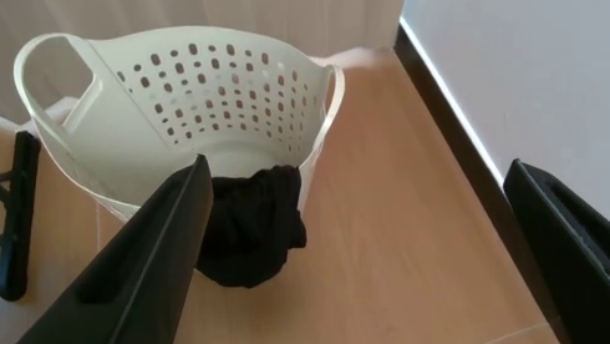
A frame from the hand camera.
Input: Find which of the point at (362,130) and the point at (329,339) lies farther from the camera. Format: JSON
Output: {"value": "point at (362,130)"}
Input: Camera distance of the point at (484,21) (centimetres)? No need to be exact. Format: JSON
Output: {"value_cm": 75}
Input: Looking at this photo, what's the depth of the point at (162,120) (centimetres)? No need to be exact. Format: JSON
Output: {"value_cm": 84}
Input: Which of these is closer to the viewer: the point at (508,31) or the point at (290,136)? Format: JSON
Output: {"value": "point at (508,31)"}
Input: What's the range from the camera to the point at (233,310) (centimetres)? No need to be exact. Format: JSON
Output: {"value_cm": 77}
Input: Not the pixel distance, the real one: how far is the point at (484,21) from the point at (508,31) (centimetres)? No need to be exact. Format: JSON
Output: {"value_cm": 7}
